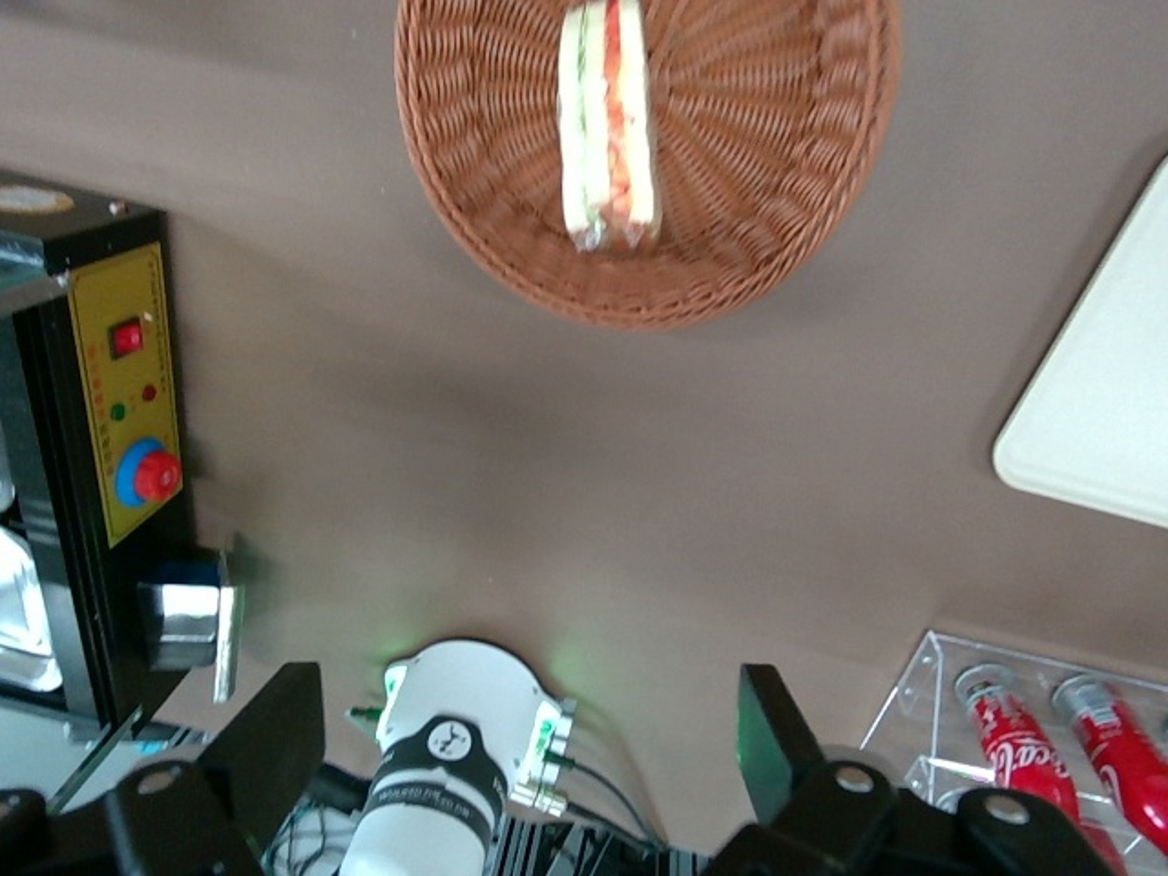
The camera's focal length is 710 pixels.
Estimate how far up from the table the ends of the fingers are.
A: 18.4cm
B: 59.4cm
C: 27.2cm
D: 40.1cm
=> D
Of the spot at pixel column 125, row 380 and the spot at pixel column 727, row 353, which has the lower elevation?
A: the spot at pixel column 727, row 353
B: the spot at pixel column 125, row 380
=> A
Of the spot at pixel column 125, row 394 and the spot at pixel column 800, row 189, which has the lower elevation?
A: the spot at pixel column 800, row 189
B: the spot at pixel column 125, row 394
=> A
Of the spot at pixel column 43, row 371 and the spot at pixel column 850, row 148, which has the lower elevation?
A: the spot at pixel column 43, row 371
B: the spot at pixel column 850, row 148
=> B
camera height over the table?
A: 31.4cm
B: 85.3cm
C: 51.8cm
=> C
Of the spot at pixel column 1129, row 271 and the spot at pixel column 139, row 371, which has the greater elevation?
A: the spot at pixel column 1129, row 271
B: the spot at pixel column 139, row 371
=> B
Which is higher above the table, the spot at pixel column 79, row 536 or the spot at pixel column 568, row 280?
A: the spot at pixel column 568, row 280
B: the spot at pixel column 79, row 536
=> B
